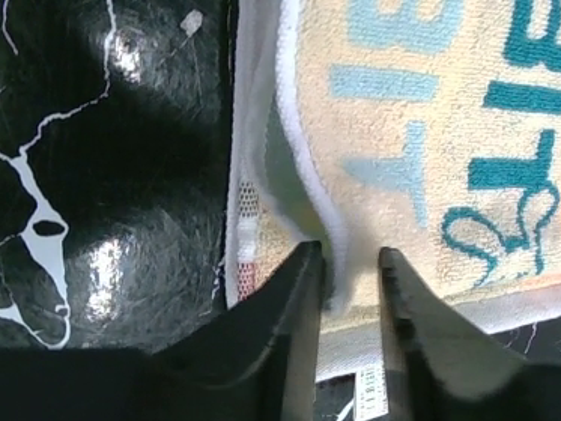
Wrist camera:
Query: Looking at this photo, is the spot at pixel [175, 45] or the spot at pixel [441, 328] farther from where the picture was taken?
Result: spot at pixel [175, 45]
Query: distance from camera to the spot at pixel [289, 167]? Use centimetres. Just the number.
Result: 15.9
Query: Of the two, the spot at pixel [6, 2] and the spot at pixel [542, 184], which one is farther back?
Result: spot at pixel [542, 184]
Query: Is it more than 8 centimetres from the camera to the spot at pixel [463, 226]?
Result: yes
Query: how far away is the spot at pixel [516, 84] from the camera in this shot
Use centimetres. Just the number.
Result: 18.0
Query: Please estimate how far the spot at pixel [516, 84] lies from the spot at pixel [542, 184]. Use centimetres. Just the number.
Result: 4.3
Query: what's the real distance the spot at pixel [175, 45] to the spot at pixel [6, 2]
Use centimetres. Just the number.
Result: 3.9
